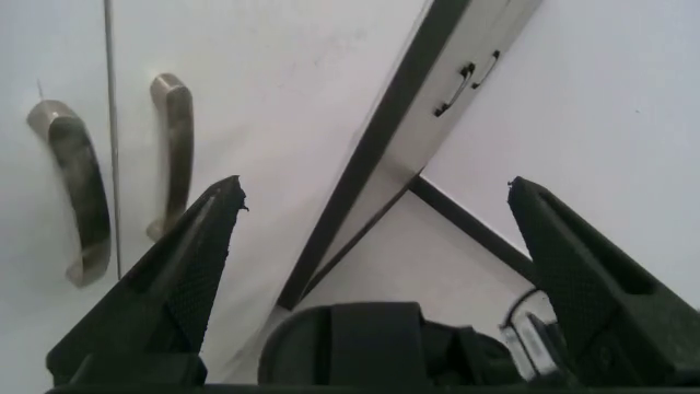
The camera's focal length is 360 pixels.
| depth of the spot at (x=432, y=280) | 1199 millimeters |
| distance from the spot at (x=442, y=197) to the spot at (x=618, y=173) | 591 millimeters |
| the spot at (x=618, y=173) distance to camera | 1156 millimeters |
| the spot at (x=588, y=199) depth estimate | 1229 millimeters |
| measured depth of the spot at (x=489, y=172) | 1336 millimeters |
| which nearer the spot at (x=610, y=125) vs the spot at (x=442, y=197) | the spot at (x=610, y=125) |
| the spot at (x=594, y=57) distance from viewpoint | 1049 millimeters |
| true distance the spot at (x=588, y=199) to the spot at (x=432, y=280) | 622 millimeters |
